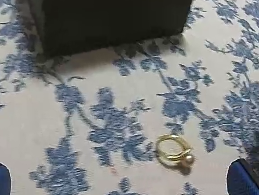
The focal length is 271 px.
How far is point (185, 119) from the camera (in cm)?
17.8
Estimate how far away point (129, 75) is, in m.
0.201
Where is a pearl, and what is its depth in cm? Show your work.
Pixel: (175, 150)
Edges: (154, 145), (194, 157)
Size in the image = √((194 - 154)² + (157 - 145)²) = 42 px
Physical size ≈ 2.6 cm
Distance from the camera = focal length × physical size / size in the image = 271 × 2.6 / 42 = 16.8 cm
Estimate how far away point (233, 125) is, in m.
0.178
